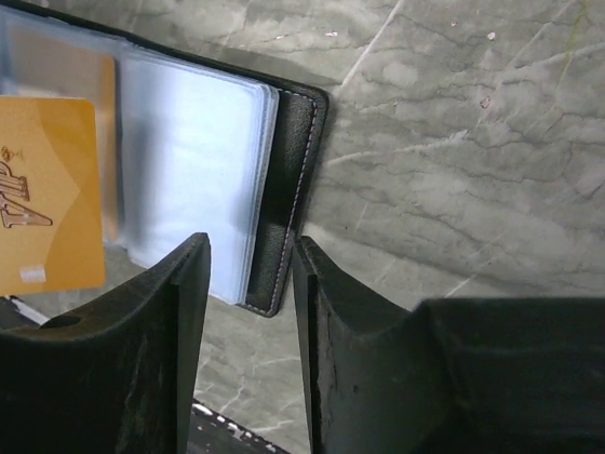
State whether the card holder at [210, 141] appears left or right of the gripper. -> Left
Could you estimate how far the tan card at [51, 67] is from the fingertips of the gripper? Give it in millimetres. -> 111 mm
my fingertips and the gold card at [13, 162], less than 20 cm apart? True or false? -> True
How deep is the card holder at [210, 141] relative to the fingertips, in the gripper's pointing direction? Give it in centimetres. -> 2.8 cm
